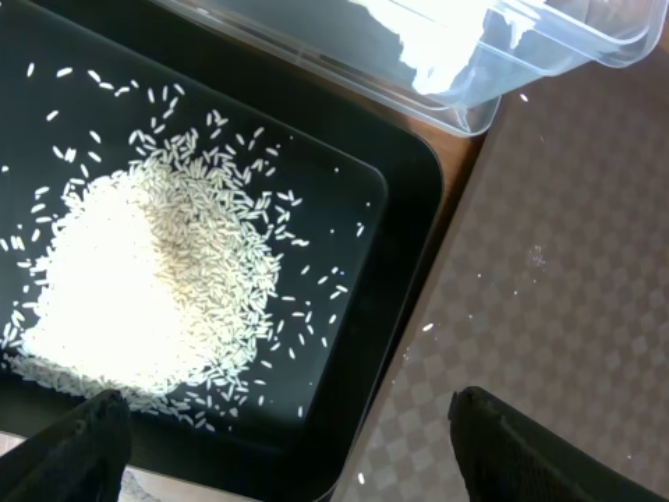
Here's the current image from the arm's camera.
vertical end effector jog to the black tray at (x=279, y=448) in wrist frame (cm) ... 13.0 down
side shift to align with the black tray (cm) ... 0.4 left
forward gap from the jaw tips along the approach axis to the black tray (cm) ... 10.1
